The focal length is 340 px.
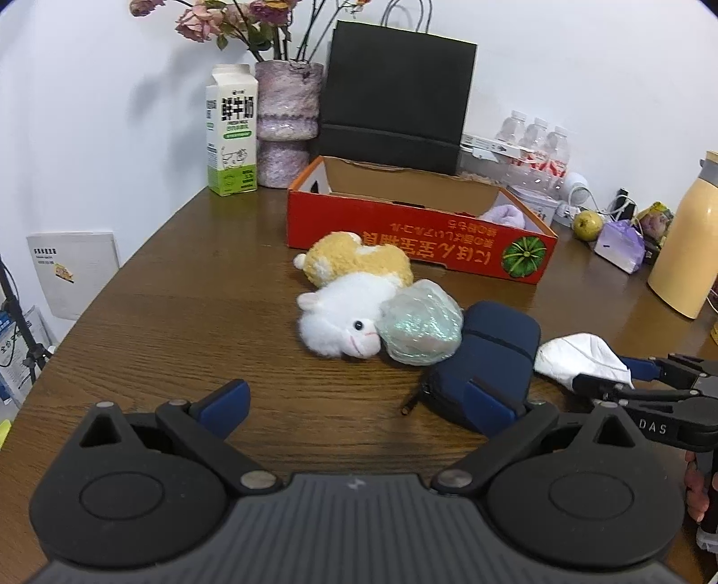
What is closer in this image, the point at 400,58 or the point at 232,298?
the point at 232,298

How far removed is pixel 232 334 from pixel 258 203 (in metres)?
0.31

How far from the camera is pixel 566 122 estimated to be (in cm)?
60.1

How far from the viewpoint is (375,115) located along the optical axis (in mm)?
518

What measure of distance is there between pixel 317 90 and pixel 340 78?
0.153ft

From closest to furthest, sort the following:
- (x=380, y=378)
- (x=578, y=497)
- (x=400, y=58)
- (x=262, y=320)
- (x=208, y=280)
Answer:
1. (x=578, y=497)
2. (x=380, y=378)
3. (x=262, y=320)
4. (x=208, y=280)
5. (x=400, y=58)

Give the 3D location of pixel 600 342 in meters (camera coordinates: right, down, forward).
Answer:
(0.220, 0.040, 0.243)

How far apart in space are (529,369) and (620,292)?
1.219 ft

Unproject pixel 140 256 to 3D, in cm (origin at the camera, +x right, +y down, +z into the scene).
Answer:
(-26.2, -5.1, 34.1)

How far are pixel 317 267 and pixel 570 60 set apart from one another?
0.78m

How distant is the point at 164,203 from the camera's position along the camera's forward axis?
0.69 metres

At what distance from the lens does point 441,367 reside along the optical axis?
0.22 metres

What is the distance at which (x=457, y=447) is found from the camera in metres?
0.19

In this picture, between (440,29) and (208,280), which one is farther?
(440,29)

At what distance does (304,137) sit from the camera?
53.1 cm

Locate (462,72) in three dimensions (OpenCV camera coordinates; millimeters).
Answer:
(182, -393, 462)

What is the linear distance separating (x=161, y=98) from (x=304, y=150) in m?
0.38

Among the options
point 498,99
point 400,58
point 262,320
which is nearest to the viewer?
point 262,320

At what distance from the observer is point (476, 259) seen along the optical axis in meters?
0.38

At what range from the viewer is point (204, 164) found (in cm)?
64.6

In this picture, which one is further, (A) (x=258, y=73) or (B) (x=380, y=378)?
(A) (x=258, y=73)

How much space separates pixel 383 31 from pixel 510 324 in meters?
0.51

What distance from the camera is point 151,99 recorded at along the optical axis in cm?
54.3
